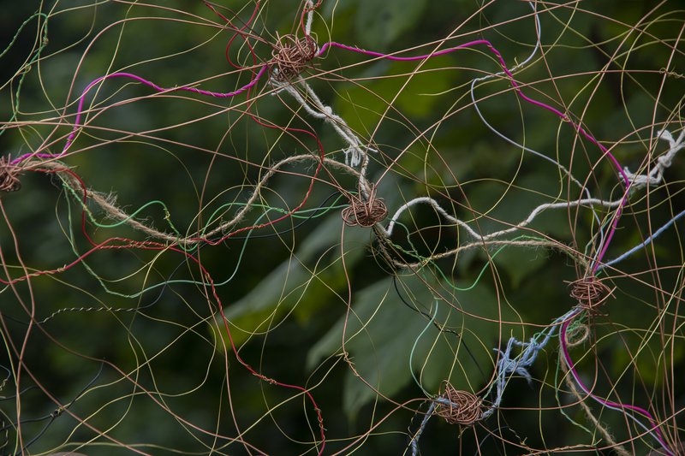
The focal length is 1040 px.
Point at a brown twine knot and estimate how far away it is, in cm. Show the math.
Pixel: (459, 406)
Opposite edges: (440, 397), (481, 415)
Size in pixels = √((481 - 440)² + (415 - 397)²) = 45 px
Real size ≈ 2.9 cm
Depth = focal length × real size / size in pixels = 1040 × 2.9 / 45 = 67.0 cm
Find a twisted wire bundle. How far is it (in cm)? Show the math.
Pixel: (291, 56)
Opposite edges: (272, 76), (310, 37)
Size in pixels = √((310 - 272)² + (76 - 37)²) = 54 px
Real size ≈ 3.4 cm
Depth = focal length × real size / size in pixels = 1040 × 3.4 / 54 = 65.5 cm
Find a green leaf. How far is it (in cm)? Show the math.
Pixel: (415, 335)
Opposite edges: (307, 361), (515, 318)
Size in pixels = √((515 - 307)² + (361 - 318)²) = 212 px
Real size ≈ 18.6 cm
Depth = focal length × real size / size in pixels = 1040 × 18.6 / 212 = 91.2 cm
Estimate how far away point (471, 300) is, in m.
0.931
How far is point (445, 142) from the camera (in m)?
1.002
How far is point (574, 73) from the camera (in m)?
0.994
